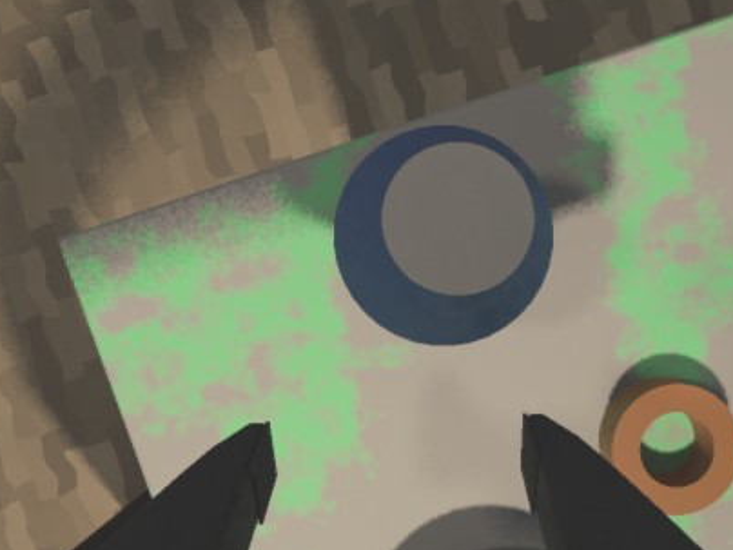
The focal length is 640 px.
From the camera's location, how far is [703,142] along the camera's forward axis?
0.273m

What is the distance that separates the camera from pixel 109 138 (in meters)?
1.007

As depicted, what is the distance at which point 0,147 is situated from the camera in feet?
3.336

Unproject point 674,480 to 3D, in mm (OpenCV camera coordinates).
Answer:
(134, 89, 262)

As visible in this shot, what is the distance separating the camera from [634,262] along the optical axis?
0.899ft

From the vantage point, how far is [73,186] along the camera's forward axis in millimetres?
1010

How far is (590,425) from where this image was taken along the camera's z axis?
0.274 m

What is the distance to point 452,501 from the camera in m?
0.278

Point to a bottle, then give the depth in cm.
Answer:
(443, 235), 12.5 cm

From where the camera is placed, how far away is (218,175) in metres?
0.996
